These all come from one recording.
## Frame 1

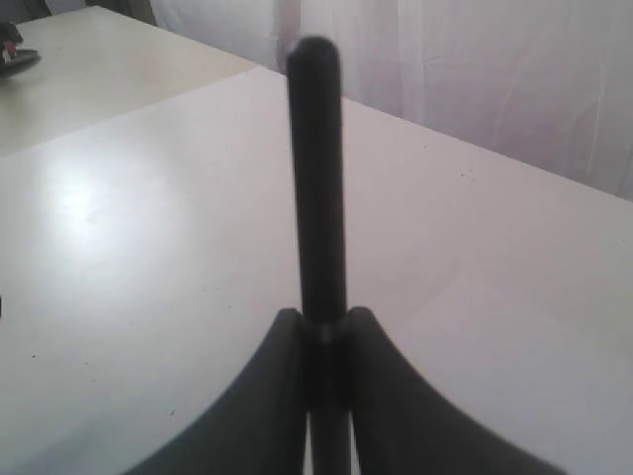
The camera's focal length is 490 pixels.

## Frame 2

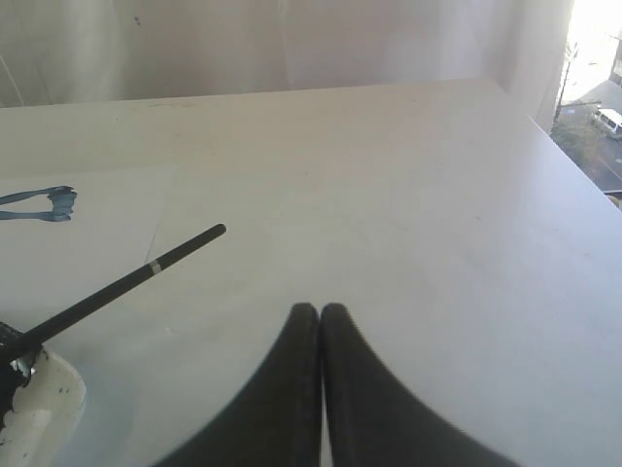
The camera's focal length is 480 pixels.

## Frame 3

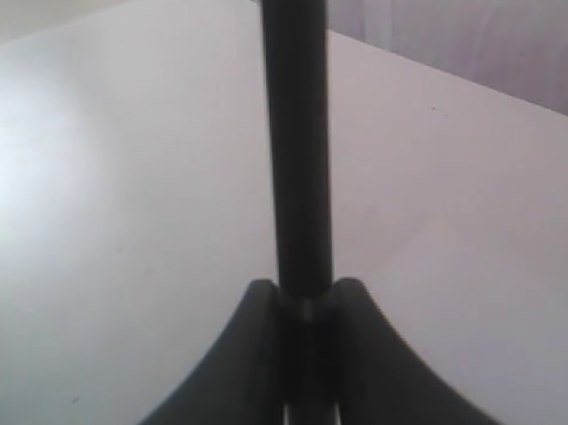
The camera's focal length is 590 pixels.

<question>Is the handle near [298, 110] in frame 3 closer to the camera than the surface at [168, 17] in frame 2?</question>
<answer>Yep.</answer>
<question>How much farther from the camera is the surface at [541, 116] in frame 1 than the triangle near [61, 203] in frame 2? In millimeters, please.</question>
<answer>235</answer>
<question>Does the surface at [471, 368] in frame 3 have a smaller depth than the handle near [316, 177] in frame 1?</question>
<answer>Nope.</answer>
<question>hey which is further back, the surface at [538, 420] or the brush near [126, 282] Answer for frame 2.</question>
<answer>brush near [126, 282]</answer>
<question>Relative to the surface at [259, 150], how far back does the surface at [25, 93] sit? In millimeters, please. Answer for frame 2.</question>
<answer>225</answer>
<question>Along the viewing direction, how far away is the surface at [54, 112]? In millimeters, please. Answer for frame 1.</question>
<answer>1034</answer>
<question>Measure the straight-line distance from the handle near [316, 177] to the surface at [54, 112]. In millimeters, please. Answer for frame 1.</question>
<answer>1114</answer>
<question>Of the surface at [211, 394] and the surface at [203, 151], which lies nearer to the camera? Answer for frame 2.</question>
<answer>surface at [211, 394]</answer>
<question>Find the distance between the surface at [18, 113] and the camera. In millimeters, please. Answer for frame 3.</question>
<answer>757</answer>
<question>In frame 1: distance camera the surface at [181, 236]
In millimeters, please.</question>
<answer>631</answer>
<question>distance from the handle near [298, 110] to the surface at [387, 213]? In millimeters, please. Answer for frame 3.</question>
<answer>473</answer>
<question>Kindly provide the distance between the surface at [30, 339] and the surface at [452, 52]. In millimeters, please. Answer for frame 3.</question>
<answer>640</answer>
